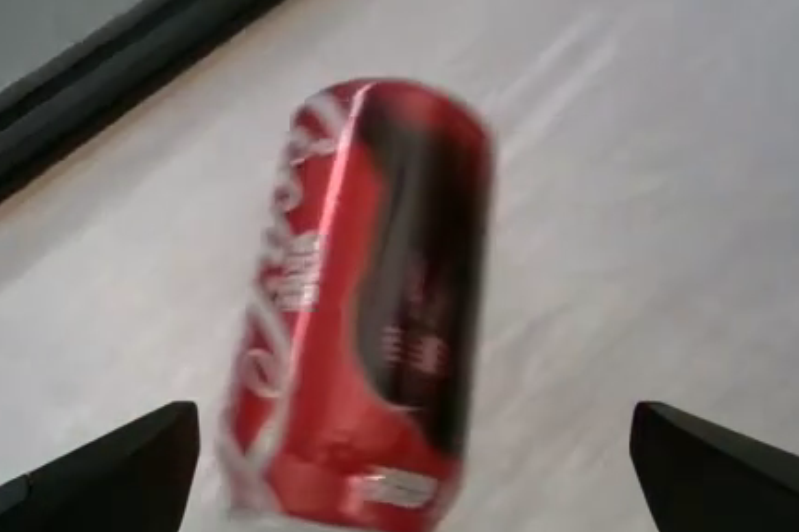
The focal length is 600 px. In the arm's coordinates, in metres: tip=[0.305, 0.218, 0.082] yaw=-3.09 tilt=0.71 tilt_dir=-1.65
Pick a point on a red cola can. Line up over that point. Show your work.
Red cola can: pixel (342, 442)
Where the gripper would land: (389, 445)
Gap right in the image ≈ -0.011 m
Gap up in the image ≈ 0.001 m
Image right, in the arm's axes = (cos(yaw), sin(yaw)) = (cos(-3.09), sin(-3.09)) = (-0.999, -0.052)
Image up, in the arm's axes = (-sin(yaw), cos(yaw)) = (0.052, -0.999)
Move = gap right × image right + gap up × image up = -0.011 × (-0.999, -0.052) + 0.001 × (0.052, -0.999) = (0.011, 0.000) m
New position = tip + move = (0.305, 0.218) + (0.011, 0.000) = (0.316, 0.218) m
Length of the move = √(0.011² + 0.000²) = 0.011 m
Lined up before the move (within 0.02 m)? 0.011 < 0.02, so yes
